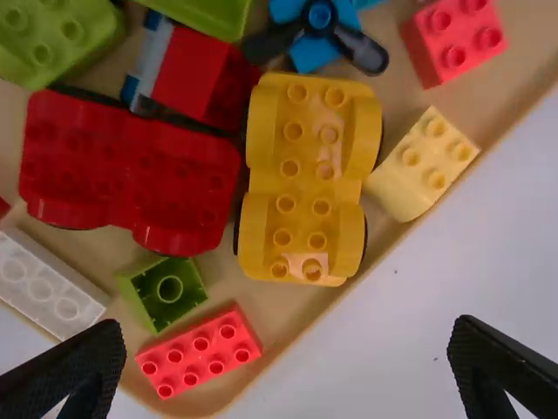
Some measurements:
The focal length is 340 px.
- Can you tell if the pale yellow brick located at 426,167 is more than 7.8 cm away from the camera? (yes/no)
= yes
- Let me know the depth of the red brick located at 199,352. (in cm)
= 18.3
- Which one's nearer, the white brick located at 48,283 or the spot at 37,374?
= spot at 37,374
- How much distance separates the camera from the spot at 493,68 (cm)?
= 16.4
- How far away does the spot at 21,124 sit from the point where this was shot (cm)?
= 17.0
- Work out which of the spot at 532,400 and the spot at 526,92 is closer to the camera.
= spot at 532,400
